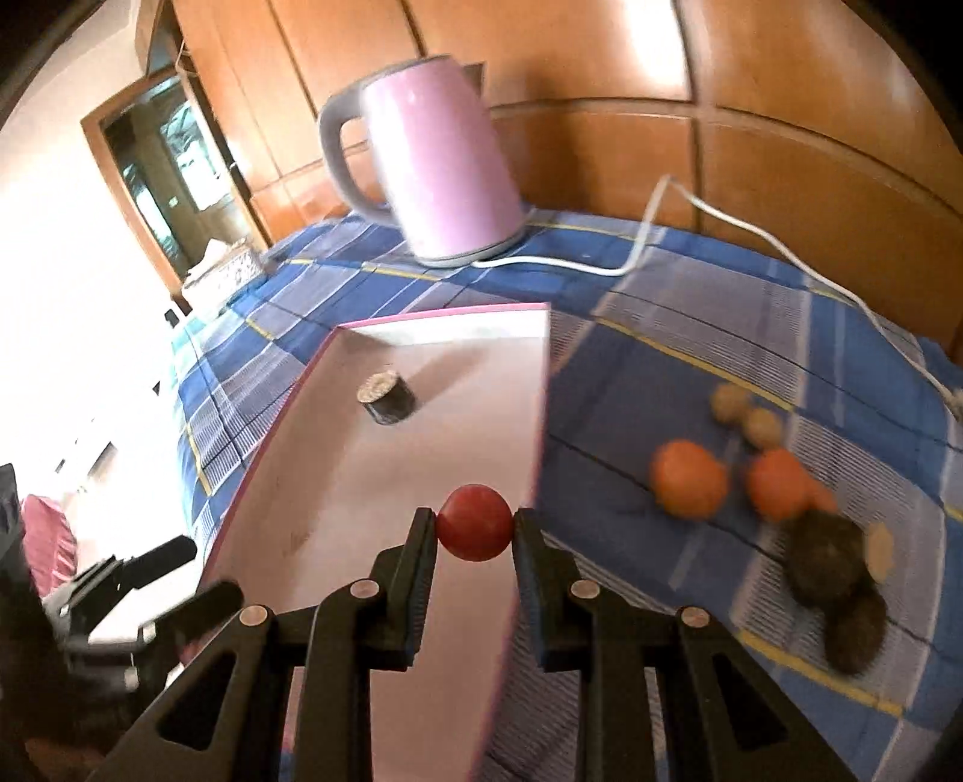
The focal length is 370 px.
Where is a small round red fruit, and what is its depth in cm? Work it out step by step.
Location: (476, 527)
Opposite edges: (448, 497), (502, 551)
Apparent size = sqrt((502 - 448)^2 + (551 - 497)^2) = 76 px
Physical size ≈ 2.4 cm
Distance = focal length * physical size / apparent size = 370 * 2.4 / 76 = 11.7 cm
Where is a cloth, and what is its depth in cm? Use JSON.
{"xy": [643, 346], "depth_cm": 23.9}
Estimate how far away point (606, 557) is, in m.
0.16
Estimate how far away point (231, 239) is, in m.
3.06
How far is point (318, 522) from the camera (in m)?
0.21
